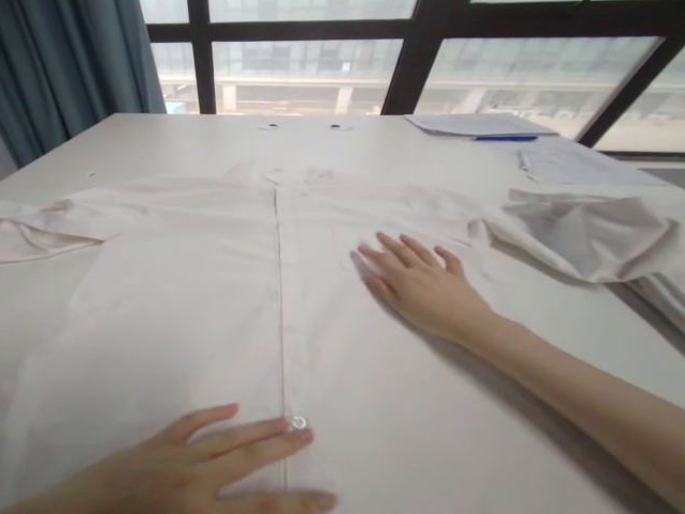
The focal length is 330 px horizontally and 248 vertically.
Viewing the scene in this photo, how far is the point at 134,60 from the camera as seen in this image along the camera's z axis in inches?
34.72

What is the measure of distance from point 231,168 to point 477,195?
0.418 m

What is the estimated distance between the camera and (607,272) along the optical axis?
1.535 ft

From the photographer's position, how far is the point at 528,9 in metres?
1.184

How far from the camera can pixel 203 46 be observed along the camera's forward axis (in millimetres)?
1015

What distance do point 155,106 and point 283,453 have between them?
53.72 inches

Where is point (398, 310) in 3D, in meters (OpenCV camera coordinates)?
(0.047, 0.067, 0.378)

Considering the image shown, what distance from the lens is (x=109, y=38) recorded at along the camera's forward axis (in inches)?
31.97

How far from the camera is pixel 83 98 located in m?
0.934

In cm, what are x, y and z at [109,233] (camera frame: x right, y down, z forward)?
(-31.4, -3.9, 38.7)

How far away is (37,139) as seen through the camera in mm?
959

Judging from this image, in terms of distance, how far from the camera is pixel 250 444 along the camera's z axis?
24.3 cm

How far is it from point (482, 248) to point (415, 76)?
1.173 m

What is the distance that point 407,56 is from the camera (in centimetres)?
123.5

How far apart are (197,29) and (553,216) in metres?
1.333

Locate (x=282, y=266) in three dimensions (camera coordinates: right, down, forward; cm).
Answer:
(-7.5, 1.5, 41.2)
